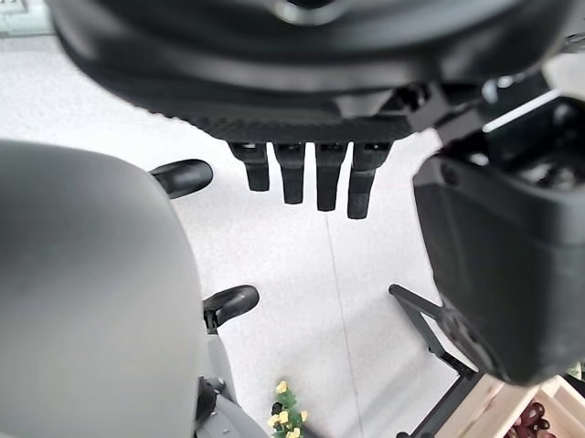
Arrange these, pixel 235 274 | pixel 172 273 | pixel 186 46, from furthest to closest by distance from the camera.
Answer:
1. pixel 235 274
2. pixel 172 273
3. pixel 186 46

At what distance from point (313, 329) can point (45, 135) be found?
0.711 metres

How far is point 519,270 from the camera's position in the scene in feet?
0.219

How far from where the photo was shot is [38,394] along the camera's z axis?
0.377ft

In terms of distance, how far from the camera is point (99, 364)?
0.130 m

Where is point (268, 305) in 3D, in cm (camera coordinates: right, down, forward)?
(-9.6, 19.1, 68.5)

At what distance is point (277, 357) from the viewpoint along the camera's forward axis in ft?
2.321

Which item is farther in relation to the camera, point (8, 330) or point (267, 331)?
point (267, 331)

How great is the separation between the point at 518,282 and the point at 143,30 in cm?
9.6

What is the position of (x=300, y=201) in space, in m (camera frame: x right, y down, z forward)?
(-0.004, -0.015, 0.154)

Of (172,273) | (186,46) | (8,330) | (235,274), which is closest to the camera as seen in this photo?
(186,46)

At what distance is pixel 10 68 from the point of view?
0.476m

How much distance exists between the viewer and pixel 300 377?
2.436 ft

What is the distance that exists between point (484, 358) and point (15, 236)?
0.658 feet

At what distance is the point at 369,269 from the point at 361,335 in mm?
200

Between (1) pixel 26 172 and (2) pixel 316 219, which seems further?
(2) pixel 316 219

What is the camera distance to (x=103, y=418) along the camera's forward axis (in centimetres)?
12.8

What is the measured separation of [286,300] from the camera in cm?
70.5

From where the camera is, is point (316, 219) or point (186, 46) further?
point (316, 219)

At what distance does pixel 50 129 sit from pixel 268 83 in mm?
671

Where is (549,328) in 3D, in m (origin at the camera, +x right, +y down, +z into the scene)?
(0.060, 0.025, 0.068)

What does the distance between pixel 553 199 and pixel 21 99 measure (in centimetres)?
74.5

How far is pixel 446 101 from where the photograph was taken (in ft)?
0.190
